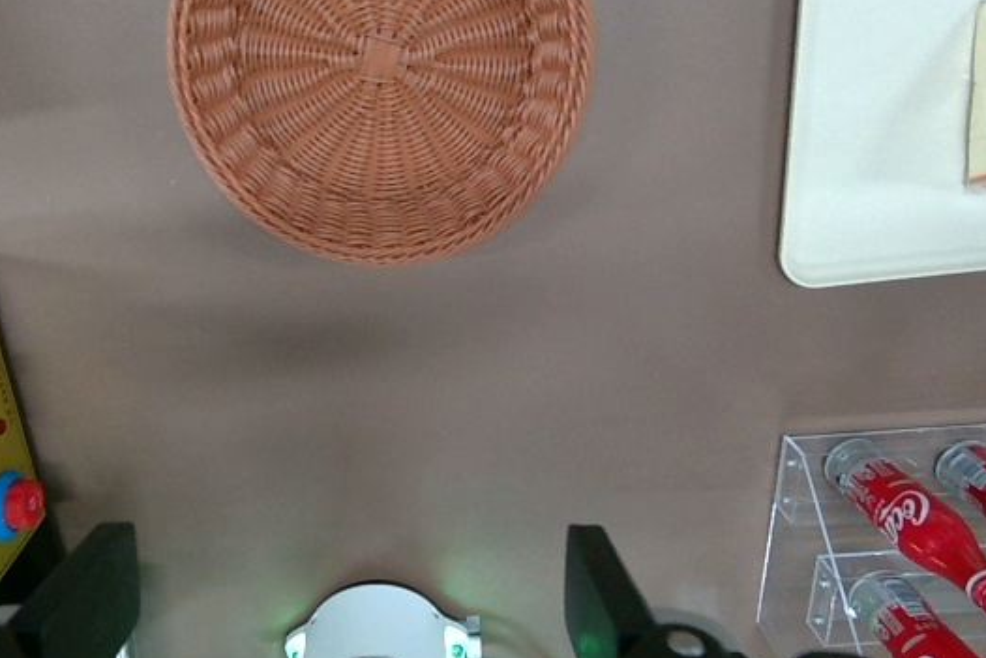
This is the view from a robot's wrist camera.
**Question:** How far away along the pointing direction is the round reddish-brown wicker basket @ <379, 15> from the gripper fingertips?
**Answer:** 40.3 cm

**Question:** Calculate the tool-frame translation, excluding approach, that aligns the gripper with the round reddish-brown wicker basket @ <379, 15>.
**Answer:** left: 0.9 cm; up: 19.7 cm

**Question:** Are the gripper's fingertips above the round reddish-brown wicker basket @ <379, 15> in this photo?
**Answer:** no

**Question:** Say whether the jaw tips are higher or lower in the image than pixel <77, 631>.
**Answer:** higher

